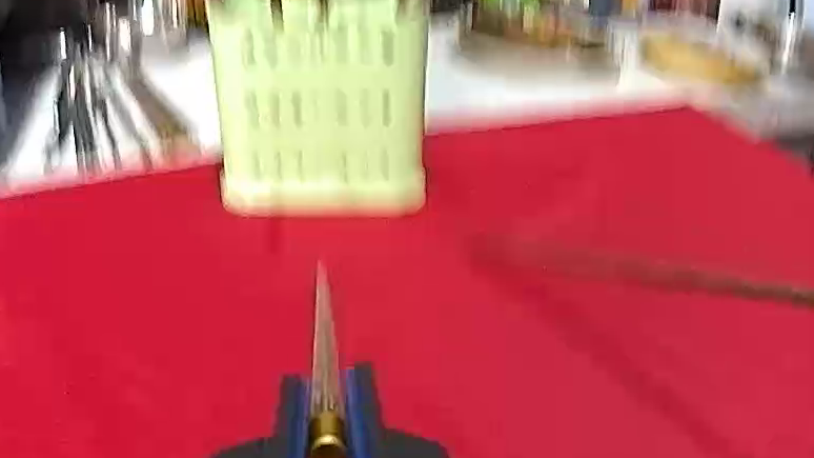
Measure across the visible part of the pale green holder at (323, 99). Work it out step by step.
Physical size: about 13.2 cm
Edge pixels: (217, 94), (423, 94)
Apparent size = 423 - 217 = 206 px
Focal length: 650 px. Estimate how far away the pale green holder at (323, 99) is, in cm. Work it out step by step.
Depth = focal length * physical size / apparent size = 650 * 13.2 / 206 = 41.7 cm
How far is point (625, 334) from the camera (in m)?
0.315
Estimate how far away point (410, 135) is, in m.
0.417
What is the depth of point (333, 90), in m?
0.399
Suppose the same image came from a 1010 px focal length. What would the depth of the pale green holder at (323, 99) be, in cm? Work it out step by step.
Depth = focal length * physical size / apparent size = 1010 * 13.2 / 206 = 64.7 cm
